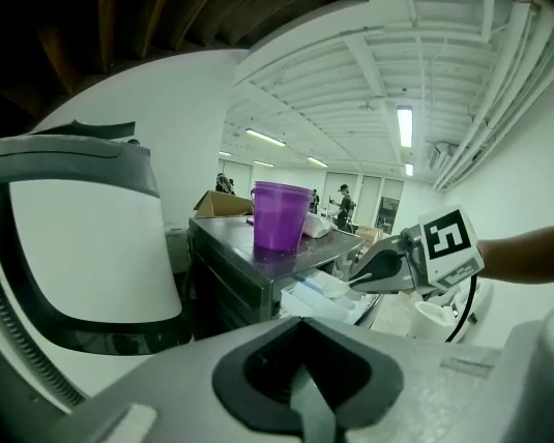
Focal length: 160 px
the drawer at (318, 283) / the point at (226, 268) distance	0.23 meters.
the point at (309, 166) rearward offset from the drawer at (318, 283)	4.55 meters.
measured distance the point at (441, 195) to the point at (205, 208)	5.71 meters.
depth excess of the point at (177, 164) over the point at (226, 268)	0.88 meters.
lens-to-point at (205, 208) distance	1.03 meters.
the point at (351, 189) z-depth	4.60 meters.
